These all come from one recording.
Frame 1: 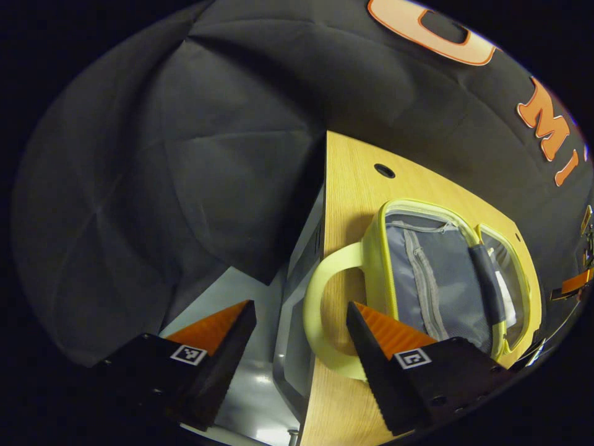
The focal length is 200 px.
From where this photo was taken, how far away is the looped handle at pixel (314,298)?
0.165 m
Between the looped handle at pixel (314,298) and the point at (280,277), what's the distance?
0.810 m
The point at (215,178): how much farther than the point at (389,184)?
0.080 m
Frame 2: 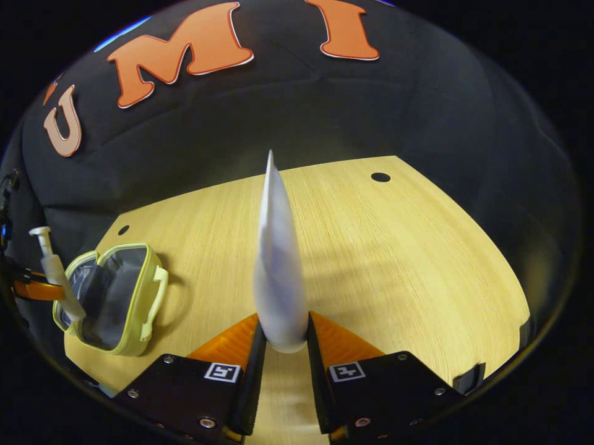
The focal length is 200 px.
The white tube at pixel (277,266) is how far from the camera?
0.106 m
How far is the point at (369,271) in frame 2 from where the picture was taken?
0.298 m
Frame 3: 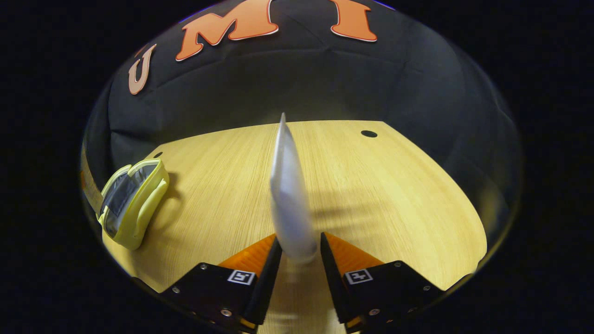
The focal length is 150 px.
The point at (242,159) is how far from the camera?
0.338 m
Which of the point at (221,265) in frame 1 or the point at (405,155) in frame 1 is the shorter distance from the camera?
the point at (405,155) in frame 1
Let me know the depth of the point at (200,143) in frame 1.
0.394 m
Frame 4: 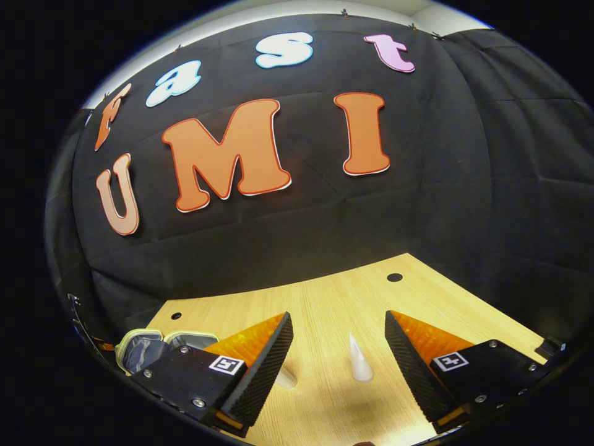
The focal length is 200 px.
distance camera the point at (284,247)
0.618 m
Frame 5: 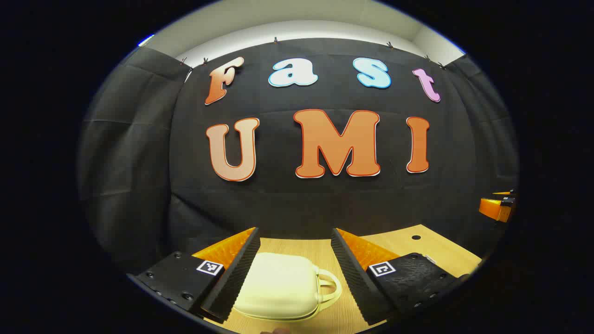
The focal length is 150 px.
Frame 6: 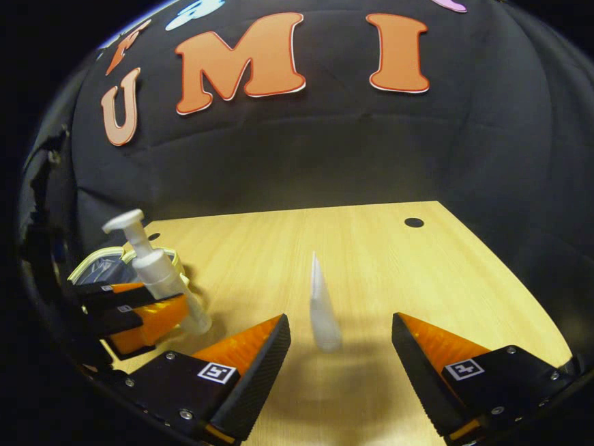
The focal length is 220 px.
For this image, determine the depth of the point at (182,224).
0.689 m
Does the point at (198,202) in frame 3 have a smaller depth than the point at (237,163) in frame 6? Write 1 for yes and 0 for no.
1
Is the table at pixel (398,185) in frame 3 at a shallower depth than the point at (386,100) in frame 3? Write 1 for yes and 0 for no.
1
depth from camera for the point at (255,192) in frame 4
0.550 m
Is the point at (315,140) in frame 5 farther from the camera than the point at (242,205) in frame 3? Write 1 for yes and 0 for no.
1
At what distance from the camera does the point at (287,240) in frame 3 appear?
0.118 m
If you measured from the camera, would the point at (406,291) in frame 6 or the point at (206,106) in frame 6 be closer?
the point at (406,291) in frame 6
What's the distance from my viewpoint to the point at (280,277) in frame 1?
0.937 m
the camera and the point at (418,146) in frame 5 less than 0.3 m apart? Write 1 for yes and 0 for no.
0
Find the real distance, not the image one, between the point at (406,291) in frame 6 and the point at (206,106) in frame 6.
0.671 m
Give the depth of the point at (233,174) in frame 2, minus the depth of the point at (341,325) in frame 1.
0.367 m
